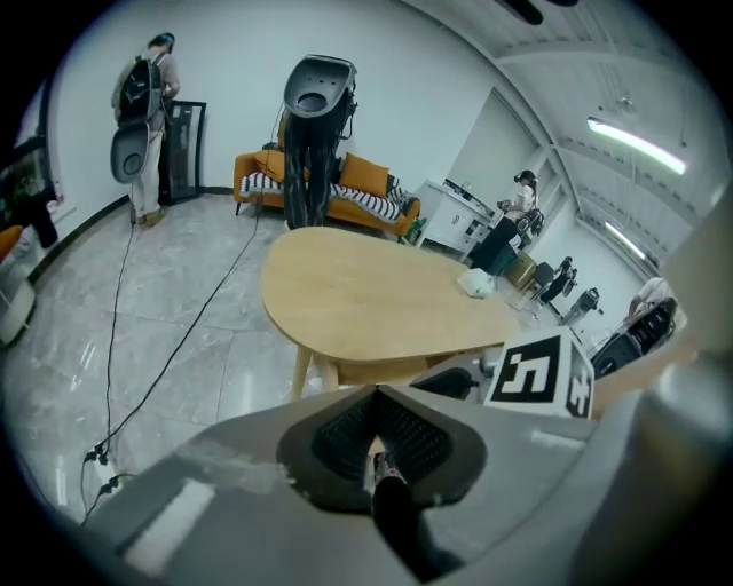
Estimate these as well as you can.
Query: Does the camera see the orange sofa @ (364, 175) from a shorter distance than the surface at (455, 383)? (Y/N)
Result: N
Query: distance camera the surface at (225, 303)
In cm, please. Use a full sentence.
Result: The distance between the lens and the surface at (225, 303) is 70.4 cm.
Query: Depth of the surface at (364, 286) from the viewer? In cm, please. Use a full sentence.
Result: The surface at (364, 286) appears at a camera distance of 42.9 cm.
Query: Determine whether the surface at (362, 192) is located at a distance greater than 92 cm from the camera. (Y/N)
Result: Y
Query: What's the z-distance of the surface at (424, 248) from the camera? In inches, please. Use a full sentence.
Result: From the lens, the surface at (424, 248) is about 85.0 in away.
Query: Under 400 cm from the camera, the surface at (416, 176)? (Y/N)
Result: Y
